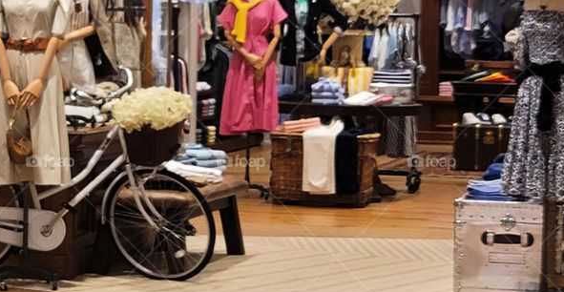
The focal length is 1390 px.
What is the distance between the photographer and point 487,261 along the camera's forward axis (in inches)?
243

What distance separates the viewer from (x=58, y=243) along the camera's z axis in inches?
251

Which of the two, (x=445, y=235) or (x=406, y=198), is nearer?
(x=445, y=235)

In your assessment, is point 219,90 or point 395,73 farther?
point 219,90

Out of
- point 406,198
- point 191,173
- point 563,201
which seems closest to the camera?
point 563,201

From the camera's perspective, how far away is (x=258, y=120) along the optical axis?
396 inches

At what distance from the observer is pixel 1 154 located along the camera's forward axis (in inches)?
245

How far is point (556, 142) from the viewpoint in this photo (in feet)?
19.6

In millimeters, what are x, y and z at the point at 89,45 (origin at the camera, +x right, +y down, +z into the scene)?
(-1059, -553, 7607)

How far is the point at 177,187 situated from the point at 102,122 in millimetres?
553

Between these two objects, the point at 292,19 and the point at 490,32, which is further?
the point at 490,32

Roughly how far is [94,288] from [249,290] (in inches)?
27.9

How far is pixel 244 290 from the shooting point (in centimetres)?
640

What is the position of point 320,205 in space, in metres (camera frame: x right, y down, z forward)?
(0.26, 0.40, 9.42)

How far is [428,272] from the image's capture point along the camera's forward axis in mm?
7003

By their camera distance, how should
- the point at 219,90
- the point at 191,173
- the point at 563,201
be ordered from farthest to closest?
the point at 219,90 > the point at 191,173 > the point at 563,201

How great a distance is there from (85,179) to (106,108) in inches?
17.3

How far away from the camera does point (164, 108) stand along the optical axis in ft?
21.3

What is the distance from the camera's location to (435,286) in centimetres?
663

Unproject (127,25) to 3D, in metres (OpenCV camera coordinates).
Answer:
(-0.87, -0.68, 7.84)

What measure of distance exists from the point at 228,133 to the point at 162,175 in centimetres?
344

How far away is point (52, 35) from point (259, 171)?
5219mm

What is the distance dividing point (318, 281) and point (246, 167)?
3535mm
